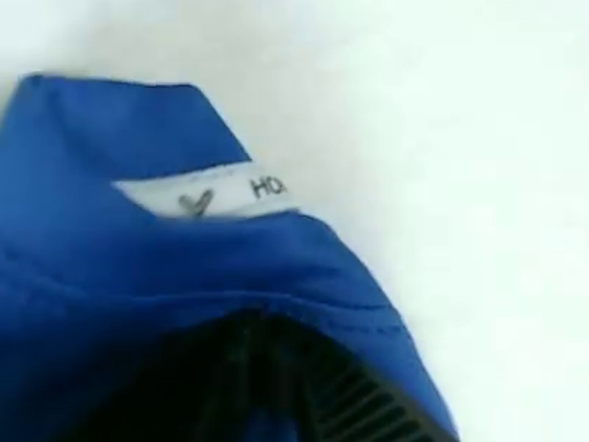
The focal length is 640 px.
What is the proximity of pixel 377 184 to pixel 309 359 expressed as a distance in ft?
0.15

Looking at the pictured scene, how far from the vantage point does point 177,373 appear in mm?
113

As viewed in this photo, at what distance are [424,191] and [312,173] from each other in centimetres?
2.7

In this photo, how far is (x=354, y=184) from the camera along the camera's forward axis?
0.14 meters

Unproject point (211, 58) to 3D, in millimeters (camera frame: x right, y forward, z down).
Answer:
(-18, 144, -36)

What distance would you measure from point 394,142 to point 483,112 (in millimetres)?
24

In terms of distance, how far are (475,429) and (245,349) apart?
58mm

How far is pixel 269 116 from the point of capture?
0.14 m

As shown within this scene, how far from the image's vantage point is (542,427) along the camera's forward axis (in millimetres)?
143

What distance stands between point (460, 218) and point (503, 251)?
0.50 inches

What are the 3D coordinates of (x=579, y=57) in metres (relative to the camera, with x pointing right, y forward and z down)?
(0.071, 0.160, -0.041)

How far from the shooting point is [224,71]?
14.4 centimetres

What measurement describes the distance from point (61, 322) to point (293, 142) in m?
0.06

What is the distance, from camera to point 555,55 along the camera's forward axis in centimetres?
15.9

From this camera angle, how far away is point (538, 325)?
0.481ft

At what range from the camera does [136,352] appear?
13.5cm

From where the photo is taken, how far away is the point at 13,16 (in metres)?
0.14

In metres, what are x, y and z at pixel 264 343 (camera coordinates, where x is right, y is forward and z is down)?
(-0.006, 0.126, 0.024)
